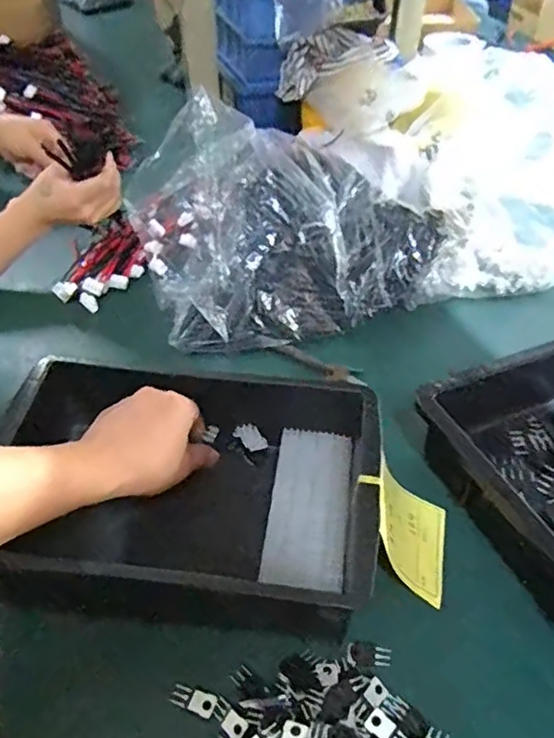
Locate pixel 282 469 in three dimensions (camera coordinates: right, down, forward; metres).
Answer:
(0.004, 0.088, 0.499)

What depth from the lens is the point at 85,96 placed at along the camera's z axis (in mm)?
1053

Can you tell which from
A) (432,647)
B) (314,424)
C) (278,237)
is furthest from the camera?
(278,237)

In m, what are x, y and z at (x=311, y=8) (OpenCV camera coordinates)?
(0.049, -0.507, 0.960)

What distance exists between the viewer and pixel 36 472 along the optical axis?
37.5 cm

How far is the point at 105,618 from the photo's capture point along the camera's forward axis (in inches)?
16.83

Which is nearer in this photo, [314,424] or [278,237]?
[314,424]

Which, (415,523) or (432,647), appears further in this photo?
(415,523)

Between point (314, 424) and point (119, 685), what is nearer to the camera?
point (119, 685)

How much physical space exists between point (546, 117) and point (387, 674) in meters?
0.970

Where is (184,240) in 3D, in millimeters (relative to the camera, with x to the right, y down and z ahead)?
(-114, -151, 769)

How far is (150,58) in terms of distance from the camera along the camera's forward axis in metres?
1.351

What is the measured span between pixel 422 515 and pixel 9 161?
78.4 cm

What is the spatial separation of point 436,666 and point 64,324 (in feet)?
1.773

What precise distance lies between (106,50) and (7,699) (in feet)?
5.103

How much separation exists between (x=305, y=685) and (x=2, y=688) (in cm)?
21.7

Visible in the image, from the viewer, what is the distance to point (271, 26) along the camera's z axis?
0.933 m

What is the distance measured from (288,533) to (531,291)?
46.9cm

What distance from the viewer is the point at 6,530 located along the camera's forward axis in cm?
36.0

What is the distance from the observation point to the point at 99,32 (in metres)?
1.574

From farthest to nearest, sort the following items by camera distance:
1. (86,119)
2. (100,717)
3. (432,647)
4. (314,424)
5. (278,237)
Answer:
(86,119)
(278,237)
(314,424)
(432,647)
(100,717)

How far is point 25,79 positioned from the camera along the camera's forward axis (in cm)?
102.3

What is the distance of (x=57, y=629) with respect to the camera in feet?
1.378
